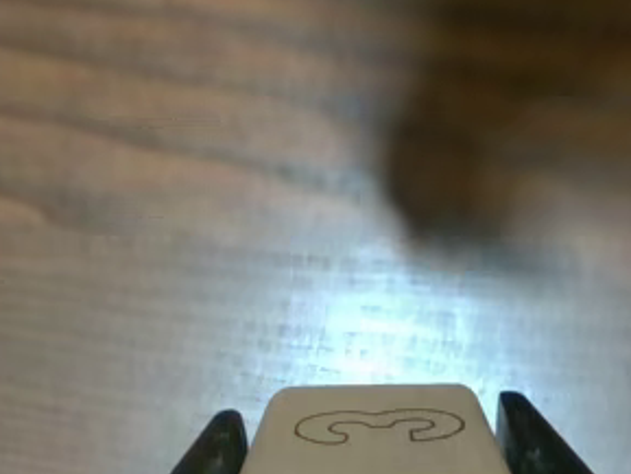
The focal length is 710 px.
### Quick one: depth of the surface at (103, 173)? A rough figure will do. Reply in plain English.
It's 0.15 metres away.

### How far away does the surface at (278, 127) sit from the point where this was shot? A rough figure will do. Reply in plain English.
I'd say 0.14 metres.

### What's the range from the camera to the surface at (221, 193)? A rough figure will do. Reply in plain English.
0.15 metres or so.

### What is the true 3D distance from the surface at (608, 162) to the surface at (103, 173)? A rough figure will do. Reply in plain English.
roughly 0.10 metres

### For this image, determine the depth of the surface at (608, 381). A rough figure will do. Reply in plain English.
Approximately 0.14 metres.

